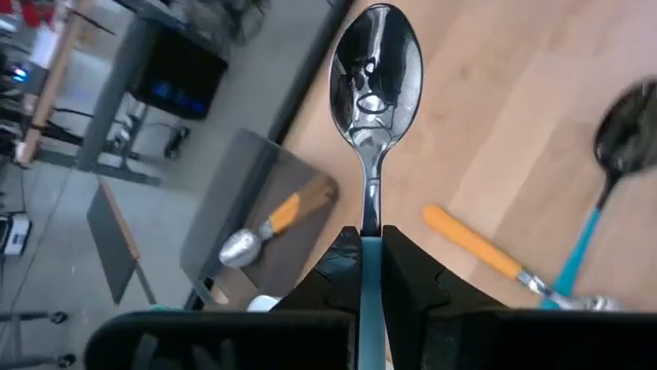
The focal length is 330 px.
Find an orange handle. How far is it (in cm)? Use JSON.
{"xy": [438, 219], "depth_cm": 29.7}
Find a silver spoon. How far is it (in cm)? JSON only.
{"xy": [377, 57], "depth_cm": 10.6}
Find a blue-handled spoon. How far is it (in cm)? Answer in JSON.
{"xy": [626, 137], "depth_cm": 22.2}
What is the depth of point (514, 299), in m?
0.252
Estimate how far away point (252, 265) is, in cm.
44.0
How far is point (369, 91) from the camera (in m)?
0.107
